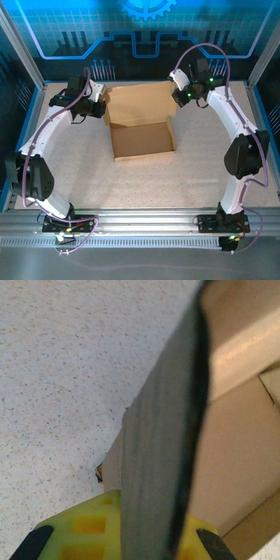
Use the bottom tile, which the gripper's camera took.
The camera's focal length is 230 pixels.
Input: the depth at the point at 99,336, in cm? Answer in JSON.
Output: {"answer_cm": 32.5}
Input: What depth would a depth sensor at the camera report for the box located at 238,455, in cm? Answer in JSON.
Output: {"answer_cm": 31.9}
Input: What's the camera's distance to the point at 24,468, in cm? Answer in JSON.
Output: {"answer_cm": 26.3}
